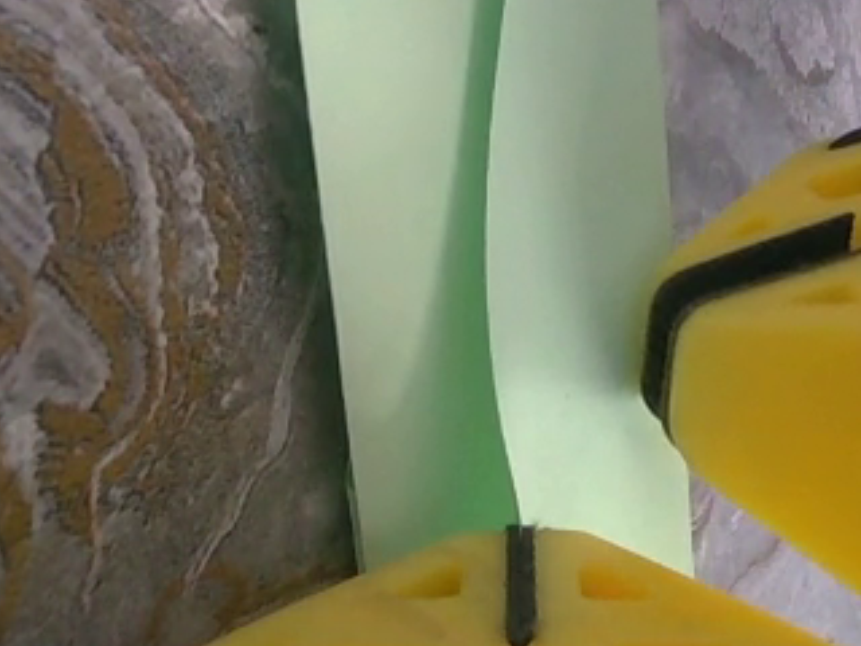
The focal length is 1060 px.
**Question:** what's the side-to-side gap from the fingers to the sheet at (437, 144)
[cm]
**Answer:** left 0.8 cm

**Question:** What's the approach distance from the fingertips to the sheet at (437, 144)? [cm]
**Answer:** 2.1 cm

